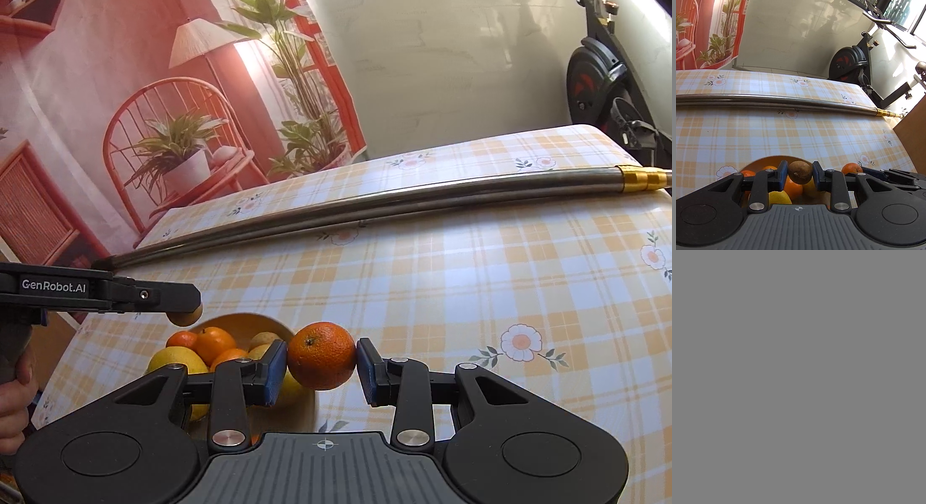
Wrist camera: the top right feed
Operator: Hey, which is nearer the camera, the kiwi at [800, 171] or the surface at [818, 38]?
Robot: the kiwi at [800, 171]
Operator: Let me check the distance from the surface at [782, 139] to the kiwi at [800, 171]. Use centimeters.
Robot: about 17.6 centimeters
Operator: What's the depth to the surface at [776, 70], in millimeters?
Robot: about 1434 millimeters
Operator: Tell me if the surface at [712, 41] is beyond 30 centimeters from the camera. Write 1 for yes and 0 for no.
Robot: 1
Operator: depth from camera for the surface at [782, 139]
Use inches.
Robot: about 11.8 inches
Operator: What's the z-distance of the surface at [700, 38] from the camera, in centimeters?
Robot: about 54.9 centimeters
